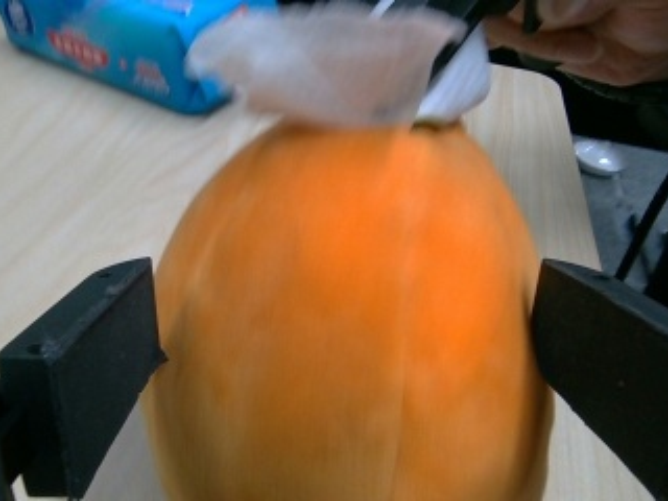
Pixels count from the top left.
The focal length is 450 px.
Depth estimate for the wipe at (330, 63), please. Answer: 10 centimeters.
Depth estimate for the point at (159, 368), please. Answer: 9 centimeters.
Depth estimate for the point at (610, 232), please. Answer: 130 centimeters.
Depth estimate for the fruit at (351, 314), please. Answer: 8 centimeters.
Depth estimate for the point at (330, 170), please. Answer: 10 centimeters.
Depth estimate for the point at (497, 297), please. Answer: 9 centimeters.
